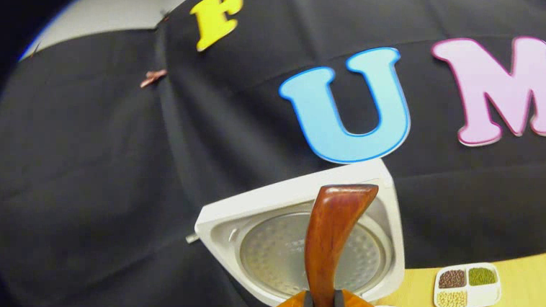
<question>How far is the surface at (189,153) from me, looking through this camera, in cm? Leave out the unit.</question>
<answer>71.0</answer>
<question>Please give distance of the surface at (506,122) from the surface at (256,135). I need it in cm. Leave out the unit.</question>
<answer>66.3</answer>
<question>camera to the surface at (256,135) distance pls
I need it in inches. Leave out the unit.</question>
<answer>25.4</answer>
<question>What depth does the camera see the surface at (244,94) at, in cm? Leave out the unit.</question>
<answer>65.4</answer>
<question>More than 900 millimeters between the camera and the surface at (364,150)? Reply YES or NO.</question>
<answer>NO.</answer>
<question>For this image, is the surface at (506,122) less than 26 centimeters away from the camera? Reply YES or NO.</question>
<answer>NO.</answer>
